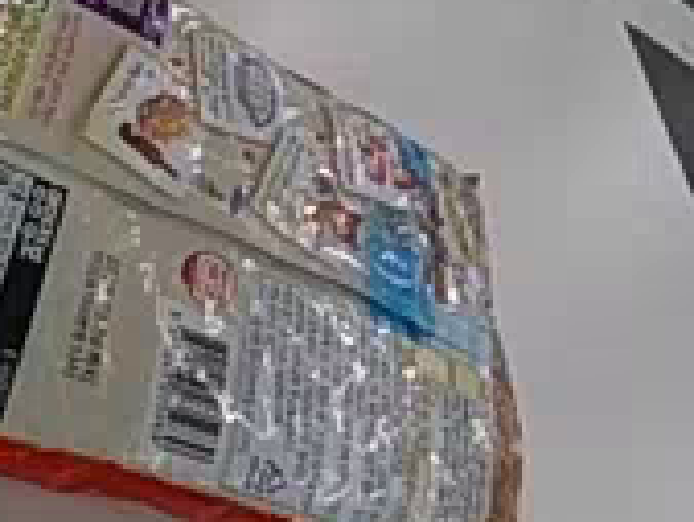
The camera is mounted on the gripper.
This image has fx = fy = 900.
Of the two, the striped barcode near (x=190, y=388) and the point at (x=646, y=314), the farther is the point at (x=646, y=314).
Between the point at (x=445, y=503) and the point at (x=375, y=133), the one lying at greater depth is the point at (x=375, y=133).
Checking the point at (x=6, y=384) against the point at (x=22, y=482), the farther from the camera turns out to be the point at (x=22, y=482).
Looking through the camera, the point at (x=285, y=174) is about 26 cm away.
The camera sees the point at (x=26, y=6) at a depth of 23 cm.
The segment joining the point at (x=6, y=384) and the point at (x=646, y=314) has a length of 36 cm.
